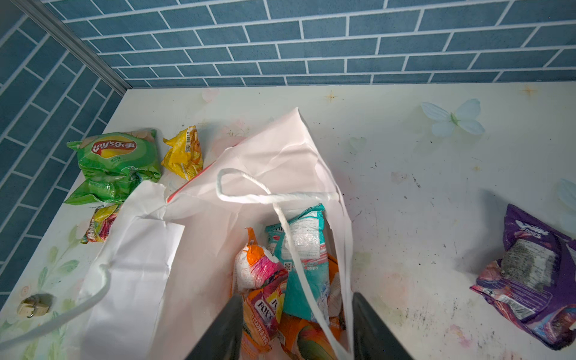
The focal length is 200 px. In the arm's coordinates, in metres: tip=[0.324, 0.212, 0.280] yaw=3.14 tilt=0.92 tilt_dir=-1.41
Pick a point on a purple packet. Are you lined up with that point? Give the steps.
Purple packet: at (526, 284)
Going straight down, the gripper lands at: (326, 294)
Offset right in the picture ~ 0.243 m
Offset up in the picture ~ 0.009 m
Picture right, in the arm's axes = (cos(yaw), sin(yaw)) = (cos(3.14), sin(3.14)) = (-1.000, 0.002)
Picture up, in the arm's axes = (-sin(yaw), cos(yaw)) = (-0.002, -1.000)
Move = offset right * picture right + offset up * picture up = 0.243 * (-1.000, 0.002) + 0.009 * (-0.002, -1.000) = (-0.243, -0.009) m
New position = tip + move = (0.324, 0.212) + (-0.243, -0.009) = (0.081, 0.203) m
Length of the move = sqrt((-0.243)**2 + (-0.009)**2) = 0.243 m
Lined up (within 0.02 m)? 0.243 >= 0.02, so no
